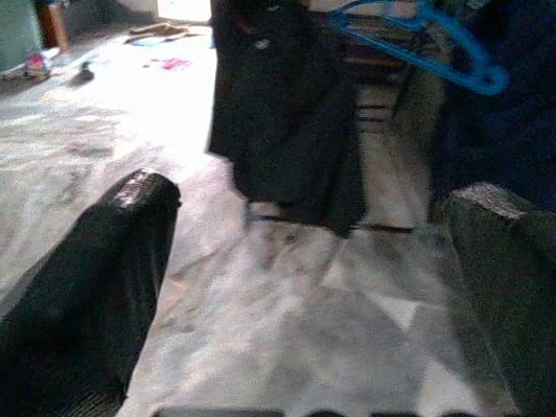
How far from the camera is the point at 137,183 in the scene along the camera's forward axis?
84mm

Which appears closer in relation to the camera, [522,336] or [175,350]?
[522,336]

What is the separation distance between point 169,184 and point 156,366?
92.2cm

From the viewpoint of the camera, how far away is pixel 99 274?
0.064 metres

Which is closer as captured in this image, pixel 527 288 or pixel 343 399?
pixel 527 288

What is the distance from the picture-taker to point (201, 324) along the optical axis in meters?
1.005

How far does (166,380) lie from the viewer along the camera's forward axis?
89.6cm

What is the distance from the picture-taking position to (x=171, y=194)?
0.095 meters

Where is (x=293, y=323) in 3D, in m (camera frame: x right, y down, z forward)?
(0.037, 0.272, 1.019)

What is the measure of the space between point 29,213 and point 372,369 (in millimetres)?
1064

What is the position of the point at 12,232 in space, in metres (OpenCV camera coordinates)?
(-0.754, 0.067, 1.208)

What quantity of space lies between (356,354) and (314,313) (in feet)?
0.463

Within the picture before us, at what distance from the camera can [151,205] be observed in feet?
0.271

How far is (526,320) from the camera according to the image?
0.076 m

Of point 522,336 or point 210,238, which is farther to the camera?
point 210,238

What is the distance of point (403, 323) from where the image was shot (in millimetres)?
1037

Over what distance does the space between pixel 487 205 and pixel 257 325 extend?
3.178 ft

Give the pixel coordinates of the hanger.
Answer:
(418,30)
